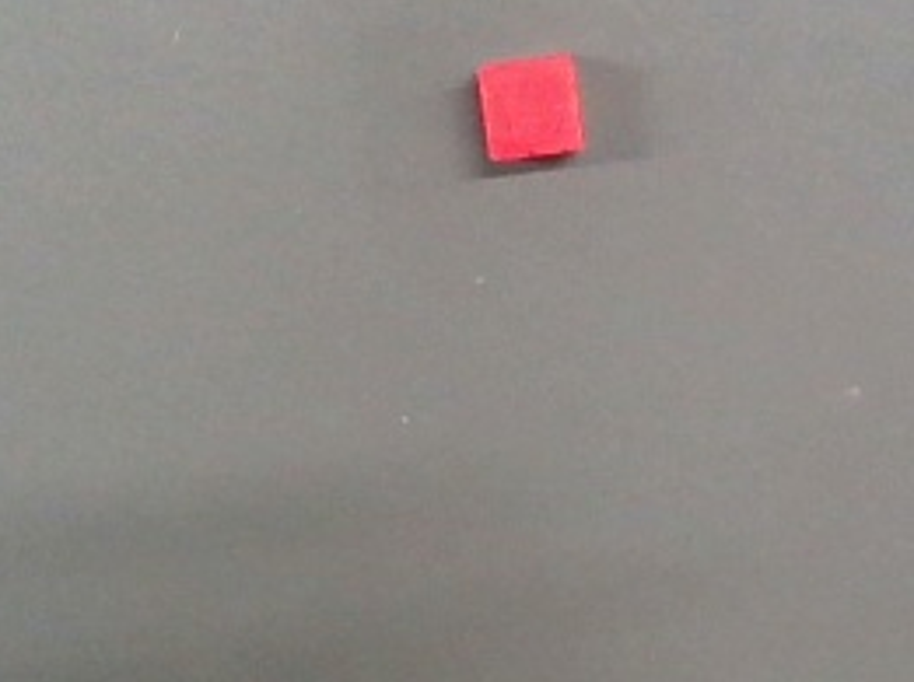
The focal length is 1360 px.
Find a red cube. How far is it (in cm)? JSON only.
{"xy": [534, 110], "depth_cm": 52.2}
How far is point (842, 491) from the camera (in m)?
0.58
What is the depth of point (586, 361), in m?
0.56
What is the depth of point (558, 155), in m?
0.54
